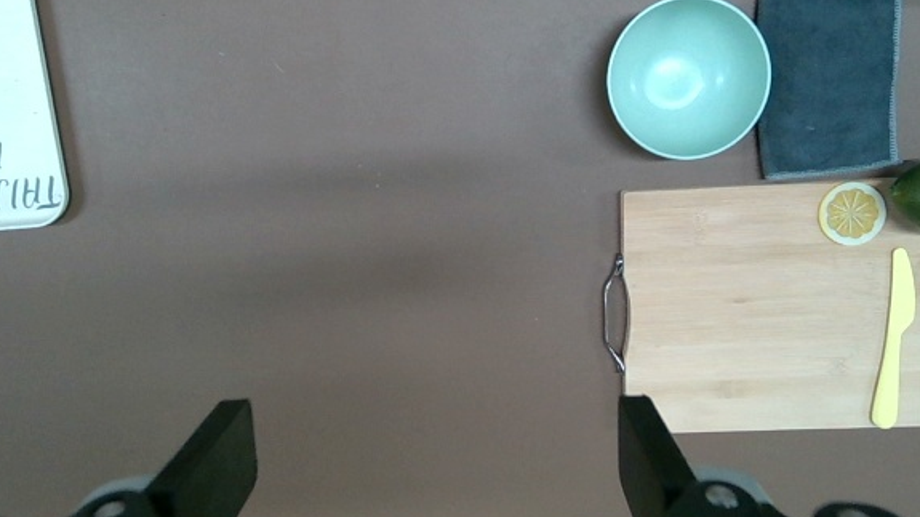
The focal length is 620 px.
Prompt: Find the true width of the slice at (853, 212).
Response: 5.9cm

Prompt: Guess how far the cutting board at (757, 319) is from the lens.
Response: 57.2cm

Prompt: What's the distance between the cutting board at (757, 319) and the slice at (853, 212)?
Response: 12.9cm

